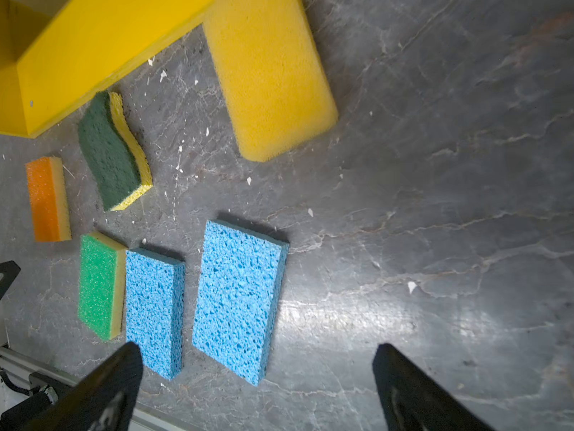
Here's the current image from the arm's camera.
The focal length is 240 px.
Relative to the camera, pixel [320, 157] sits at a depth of 18.2 centimeters.
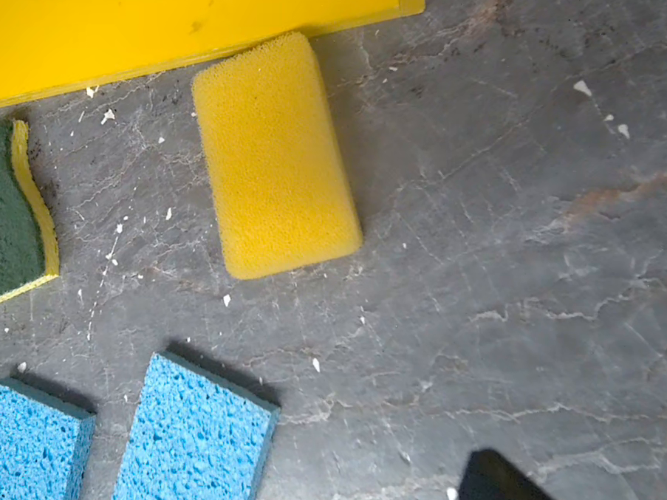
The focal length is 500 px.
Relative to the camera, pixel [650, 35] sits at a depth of 25.1 centimeters.
